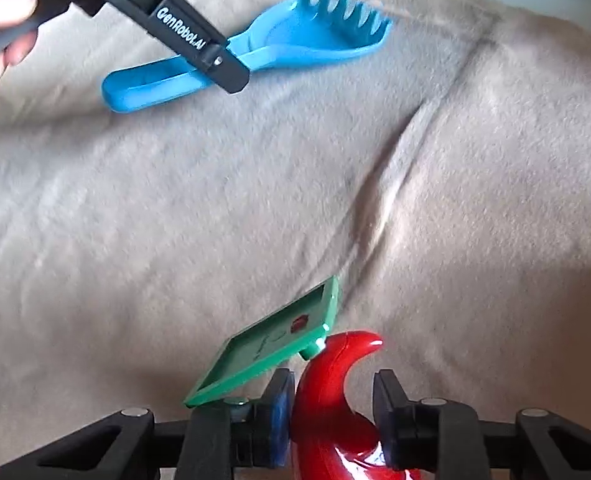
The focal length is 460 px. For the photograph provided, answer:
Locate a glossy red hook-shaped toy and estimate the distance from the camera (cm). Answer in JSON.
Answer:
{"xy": [331, 415], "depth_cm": 11.6}

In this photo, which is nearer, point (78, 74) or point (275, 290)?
point (275, 290)

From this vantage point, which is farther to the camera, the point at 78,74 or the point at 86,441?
the point at 78,74

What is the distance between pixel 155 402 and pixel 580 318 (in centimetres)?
21.7

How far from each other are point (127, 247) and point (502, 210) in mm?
214

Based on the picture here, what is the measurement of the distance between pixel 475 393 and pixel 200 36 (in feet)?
0.62

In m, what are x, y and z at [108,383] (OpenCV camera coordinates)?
(-0.104, 0.077, 0.232)

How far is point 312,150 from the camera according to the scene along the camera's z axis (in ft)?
0.88

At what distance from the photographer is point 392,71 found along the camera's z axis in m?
0.28

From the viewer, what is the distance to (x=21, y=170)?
13.09 inches

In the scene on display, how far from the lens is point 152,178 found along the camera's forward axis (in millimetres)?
288

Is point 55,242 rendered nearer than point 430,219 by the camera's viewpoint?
No

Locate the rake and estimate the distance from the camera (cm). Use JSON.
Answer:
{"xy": [306, 35], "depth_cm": 30.2}

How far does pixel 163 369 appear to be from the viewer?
0.23 m

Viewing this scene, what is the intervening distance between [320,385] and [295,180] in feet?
0.52

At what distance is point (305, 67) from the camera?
0.30 m

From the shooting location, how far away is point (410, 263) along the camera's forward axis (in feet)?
0.73

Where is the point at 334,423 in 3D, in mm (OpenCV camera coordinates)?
(10, 48, 115)

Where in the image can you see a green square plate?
(269, 352)

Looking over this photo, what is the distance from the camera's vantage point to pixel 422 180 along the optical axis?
0.24 metres
